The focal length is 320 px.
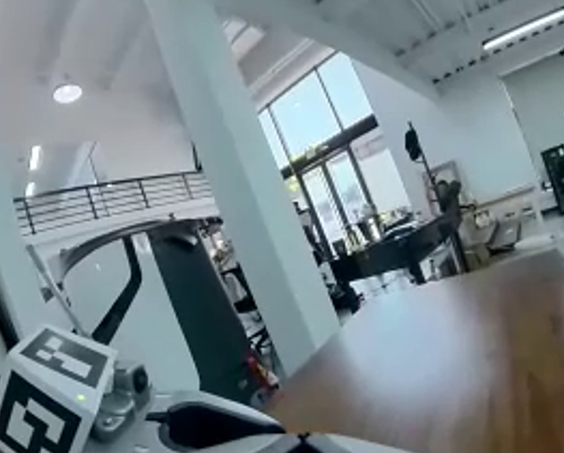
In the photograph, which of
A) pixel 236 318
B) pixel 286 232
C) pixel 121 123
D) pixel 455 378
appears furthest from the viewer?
pixel 121 123

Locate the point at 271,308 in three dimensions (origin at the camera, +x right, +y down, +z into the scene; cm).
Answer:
(-4.7, 33.6, 131.2)

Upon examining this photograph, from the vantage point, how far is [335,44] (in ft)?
9.702

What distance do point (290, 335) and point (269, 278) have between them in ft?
0.841

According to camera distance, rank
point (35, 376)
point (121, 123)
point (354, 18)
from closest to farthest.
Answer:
point (35, 376) → point (354, 18) → point (121, 123)

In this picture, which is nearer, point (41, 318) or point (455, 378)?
point (455, 378)

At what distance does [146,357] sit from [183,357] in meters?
0.154

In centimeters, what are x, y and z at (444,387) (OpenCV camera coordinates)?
(22.5, 21.7, 37.8)

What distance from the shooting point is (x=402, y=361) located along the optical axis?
1.696 ft

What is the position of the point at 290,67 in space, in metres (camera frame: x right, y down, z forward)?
(0.150, -3.289, 6.527)

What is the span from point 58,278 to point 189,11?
1291 millimetres

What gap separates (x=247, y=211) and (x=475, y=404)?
1075 mm

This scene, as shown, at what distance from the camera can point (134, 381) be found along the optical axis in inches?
7.72

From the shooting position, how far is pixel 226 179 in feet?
4.369

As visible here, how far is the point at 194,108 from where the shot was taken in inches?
54.58

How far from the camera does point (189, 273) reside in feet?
4.778

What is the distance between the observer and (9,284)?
0.783 metres

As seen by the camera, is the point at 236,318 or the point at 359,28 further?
the point at 359,28

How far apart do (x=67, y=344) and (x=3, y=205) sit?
38.62 inches

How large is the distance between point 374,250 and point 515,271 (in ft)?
2.936

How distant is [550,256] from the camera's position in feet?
2.234

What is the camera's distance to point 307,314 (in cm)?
123.3

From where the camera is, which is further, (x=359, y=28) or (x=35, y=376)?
(x=359, y=28)
